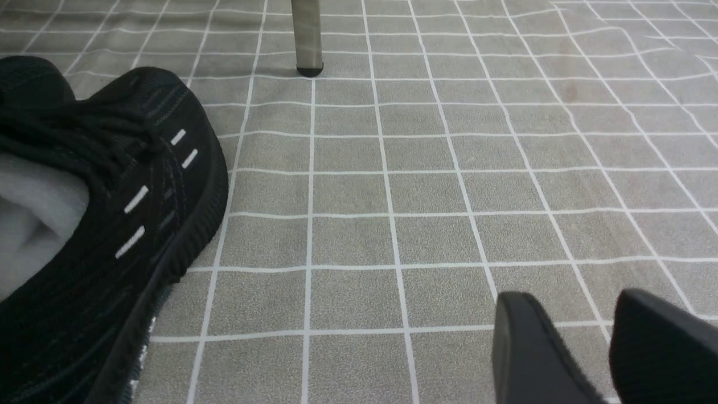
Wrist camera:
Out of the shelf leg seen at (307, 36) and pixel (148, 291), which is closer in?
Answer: pixel (148, 291)
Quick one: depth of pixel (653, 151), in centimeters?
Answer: 39.2 cm
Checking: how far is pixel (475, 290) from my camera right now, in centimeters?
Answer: 29.5 cm
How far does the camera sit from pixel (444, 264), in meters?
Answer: 0.309 m
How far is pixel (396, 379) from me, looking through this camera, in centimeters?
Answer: 25.5 cm
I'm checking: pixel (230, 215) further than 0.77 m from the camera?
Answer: nope
